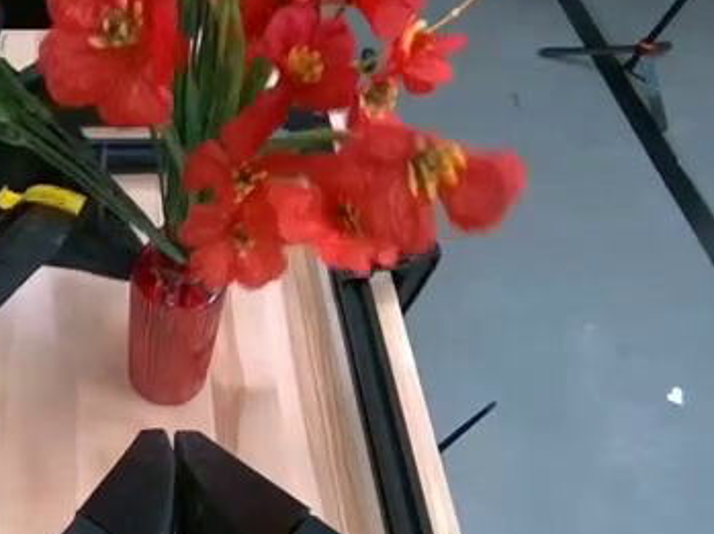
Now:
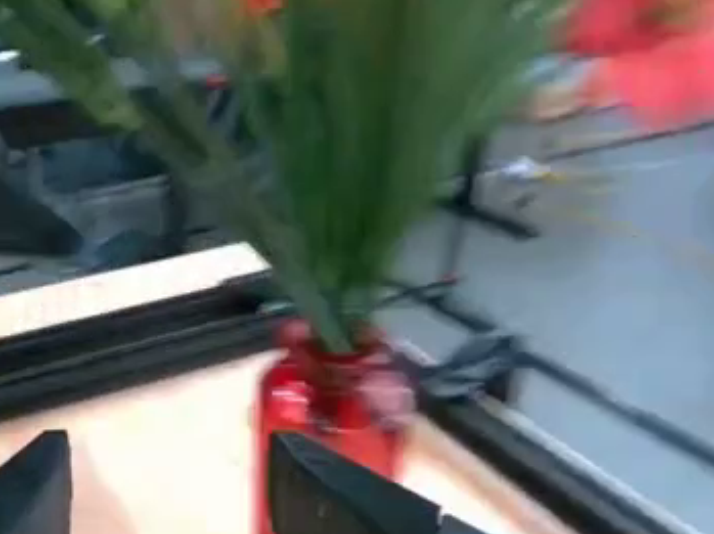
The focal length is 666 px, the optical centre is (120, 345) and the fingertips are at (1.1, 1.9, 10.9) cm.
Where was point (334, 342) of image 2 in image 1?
[173, 255]
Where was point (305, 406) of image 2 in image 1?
[156, 288]
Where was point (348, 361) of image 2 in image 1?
[181, 270]
